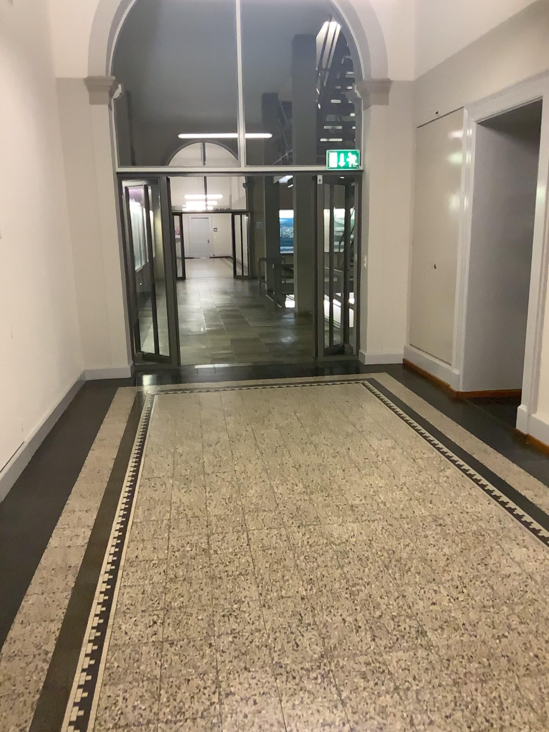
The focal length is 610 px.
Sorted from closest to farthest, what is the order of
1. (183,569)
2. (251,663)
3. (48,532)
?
(251,663) < (183,569) < (48,532)

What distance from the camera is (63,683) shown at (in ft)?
6.91

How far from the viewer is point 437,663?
2170 millimetres

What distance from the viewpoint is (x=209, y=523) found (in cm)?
322

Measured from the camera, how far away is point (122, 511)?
3371mm

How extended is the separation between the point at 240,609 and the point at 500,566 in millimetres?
1204

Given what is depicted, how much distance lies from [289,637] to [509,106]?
13.3 ft

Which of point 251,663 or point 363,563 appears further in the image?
point 363,563

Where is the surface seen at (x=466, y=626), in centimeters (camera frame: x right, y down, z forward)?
(75, 104, 236)

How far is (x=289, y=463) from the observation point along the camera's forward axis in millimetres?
4039

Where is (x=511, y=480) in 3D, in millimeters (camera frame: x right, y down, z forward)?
(1443, 741, 3678)

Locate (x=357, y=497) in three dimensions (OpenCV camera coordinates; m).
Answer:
(0.49, 0.81, 3.51)

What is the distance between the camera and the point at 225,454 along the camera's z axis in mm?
4191

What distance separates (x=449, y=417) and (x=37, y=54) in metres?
4.38

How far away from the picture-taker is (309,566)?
2.80 metres

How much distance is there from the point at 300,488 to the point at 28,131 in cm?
321

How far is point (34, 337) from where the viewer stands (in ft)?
14.6

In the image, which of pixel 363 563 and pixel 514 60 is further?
pixel 514 60

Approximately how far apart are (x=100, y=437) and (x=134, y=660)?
8.29 ft

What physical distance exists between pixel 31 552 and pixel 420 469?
2.33 metres

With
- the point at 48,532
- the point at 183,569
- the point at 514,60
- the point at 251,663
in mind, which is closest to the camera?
the point at 251,663

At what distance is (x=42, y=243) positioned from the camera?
4.74 metres

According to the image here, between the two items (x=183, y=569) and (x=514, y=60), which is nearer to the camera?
(x=183, y=569)
